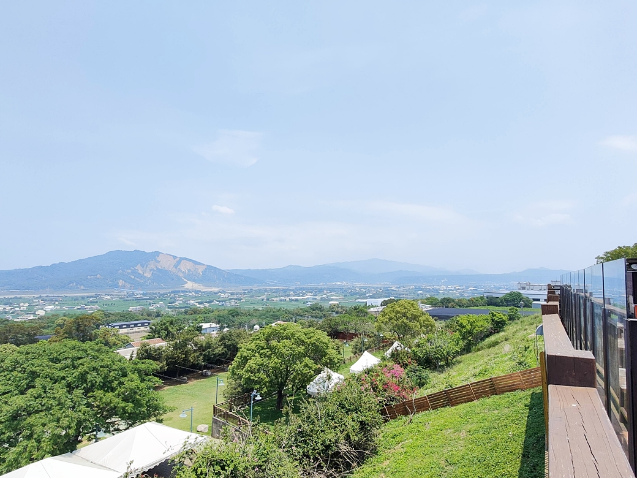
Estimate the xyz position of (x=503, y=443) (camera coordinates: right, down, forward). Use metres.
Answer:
(2.92, 3.23, 5.75)

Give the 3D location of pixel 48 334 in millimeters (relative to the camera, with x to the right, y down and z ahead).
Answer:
(-38670, 13707, 52125)

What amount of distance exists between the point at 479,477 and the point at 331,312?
7377 centimetres

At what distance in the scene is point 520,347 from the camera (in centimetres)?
1254

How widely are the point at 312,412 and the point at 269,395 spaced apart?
352 inches

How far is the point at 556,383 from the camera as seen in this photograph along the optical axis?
152 cm

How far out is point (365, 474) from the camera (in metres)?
6.64

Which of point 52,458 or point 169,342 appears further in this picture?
point 169,342

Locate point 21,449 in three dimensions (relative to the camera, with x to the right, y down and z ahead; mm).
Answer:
(-8827, 6245, 10820)

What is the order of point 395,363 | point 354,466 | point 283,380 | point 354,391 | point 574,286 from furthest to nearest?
point 283,380 → point 395,363 → point 354,391 → point 354,466 → point 574,286

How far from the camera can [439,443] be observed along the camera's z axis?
6.86m

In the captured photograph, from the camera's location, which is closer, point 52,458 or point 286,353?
point 52,458

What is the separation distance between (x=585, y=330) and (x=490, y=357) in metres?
11.8

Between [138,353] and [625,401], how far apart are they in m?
31.2

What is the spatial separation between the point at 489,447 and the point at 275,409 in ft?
41.0

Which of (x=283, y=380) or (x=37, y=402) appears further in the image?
(x=283, y=380)

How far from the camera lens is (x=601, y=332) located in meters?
2.33

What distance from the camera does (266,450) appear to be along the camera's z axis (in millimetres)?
6402

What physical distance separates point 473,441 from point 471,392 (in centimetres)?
252

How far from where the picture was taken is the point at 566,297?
6918 mm

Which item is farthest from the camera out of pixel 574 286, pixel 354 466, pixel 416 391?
pixel 416 391

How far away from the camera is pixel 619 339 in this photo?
175 cm

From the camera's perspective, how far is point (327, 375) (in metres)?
13.1
